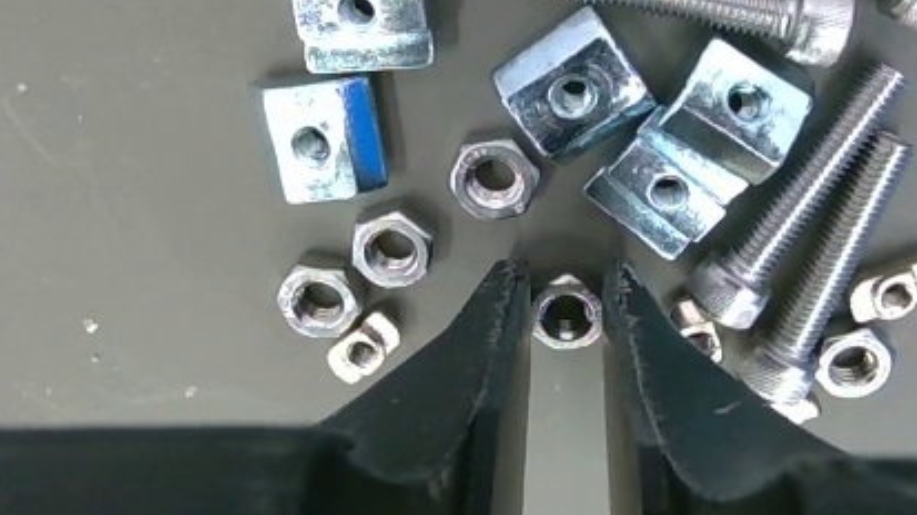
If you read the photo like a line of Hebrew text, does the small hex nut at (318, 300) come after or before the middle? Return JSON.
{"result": "after"}

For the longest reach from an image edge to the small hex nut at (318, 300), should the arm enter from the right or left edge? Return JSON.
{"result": "right"}

